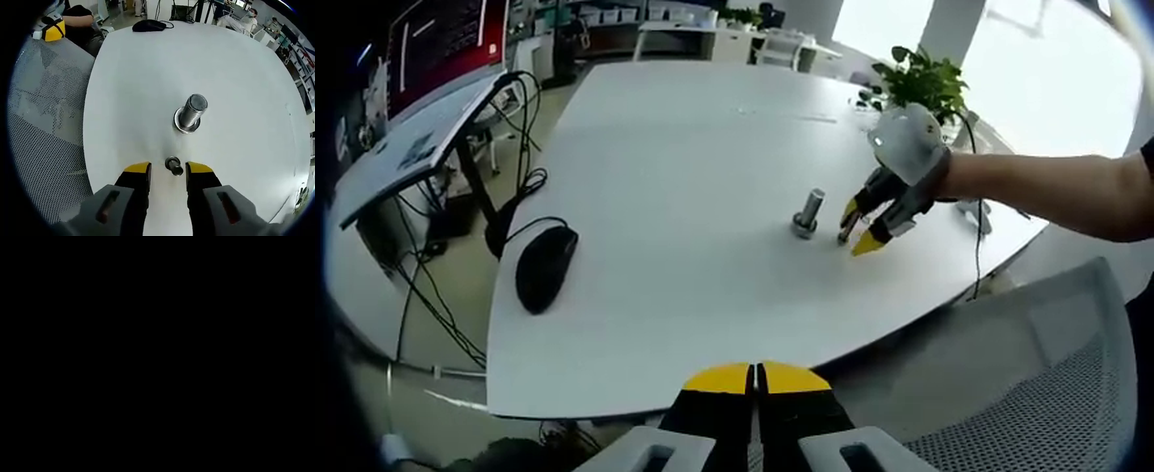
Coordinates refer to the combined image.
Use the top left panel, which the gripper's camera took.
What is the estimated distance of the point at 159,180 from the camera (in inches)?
4.99

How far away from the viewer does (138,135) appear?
5.81 inches

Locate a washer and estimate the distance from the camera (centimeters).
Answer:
(186,128), 13.4 centimeters

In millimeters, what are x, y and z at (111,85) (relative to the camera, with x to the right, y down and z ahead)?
(-101, -64, 179)

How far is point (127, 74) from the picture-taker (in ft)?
0.610

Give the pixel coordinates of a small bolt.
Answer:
[173, 165]

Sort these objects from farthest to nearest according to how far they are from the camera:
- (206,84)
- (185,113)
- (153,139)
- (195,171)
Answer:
(206,84)
(153,139)
(185,113)
(195,171)

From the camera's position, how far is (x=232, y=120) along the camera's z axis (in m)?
0.153

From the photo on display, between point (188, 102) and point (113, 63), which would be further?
point (113, 63)

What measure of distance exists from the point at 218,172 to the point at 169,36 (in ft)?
1.133

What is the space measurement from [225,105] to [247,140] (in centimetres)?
8.0

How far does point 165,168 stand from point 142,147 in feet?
0.142

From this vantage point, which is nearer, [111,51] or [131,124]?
[131,124]

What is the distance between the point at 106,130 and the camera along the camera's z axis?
0.494 feet

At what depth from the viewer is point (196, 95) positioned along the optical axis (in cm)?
9.0

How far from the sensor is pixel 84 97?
0.651 ft

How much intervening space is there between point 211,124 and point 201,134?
24 mm

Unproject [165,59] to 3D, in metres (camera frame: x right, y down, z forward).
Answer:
(0.004, -0.124, 0.197)

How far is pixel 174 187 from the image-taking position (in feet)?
0.403

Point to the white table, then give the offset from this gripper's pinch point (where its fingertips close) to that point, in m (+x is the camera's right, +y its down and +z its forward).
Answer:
(138, 83), offset (-0.056, -0.117, 0.049)

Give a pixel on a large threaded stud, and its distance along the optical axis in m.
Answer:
[193,113], 0.095 m
